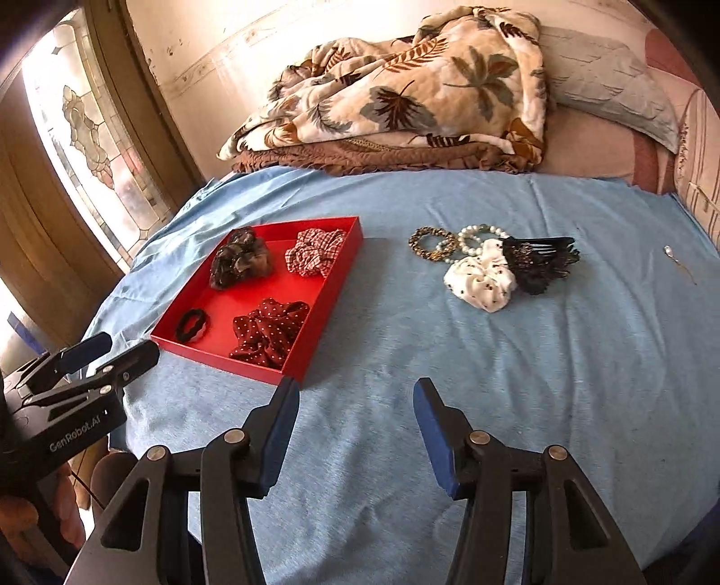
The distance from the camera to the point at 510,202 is 0.36 m.
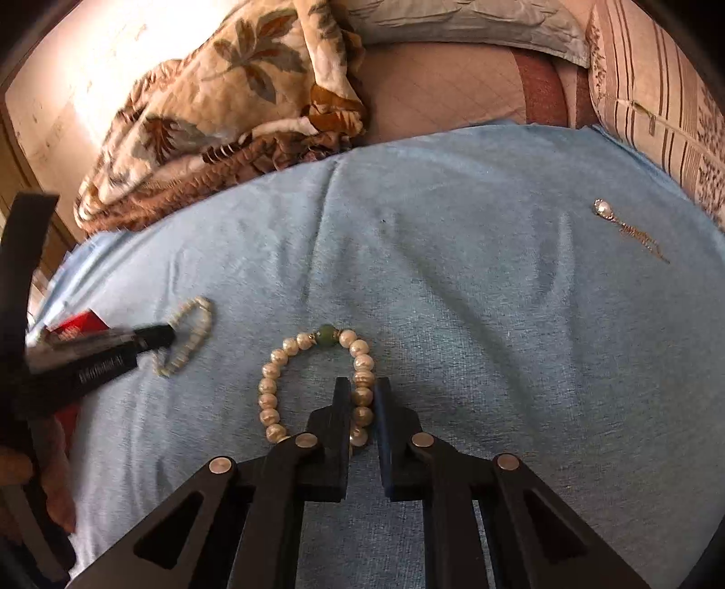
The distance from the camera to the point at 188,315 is 0.19 m.
